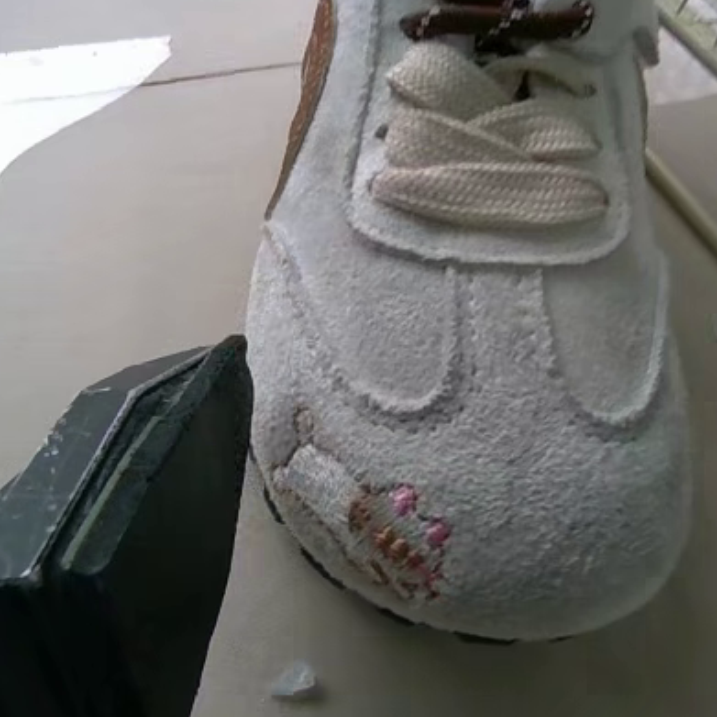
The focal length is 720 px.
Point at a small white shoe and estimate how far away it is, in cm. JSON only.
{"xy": [470, 428], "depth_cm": 10.1}
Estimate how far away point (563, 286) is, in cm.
11.0
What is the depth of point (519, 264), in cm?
11.0
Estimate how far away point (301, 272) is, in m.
0.122
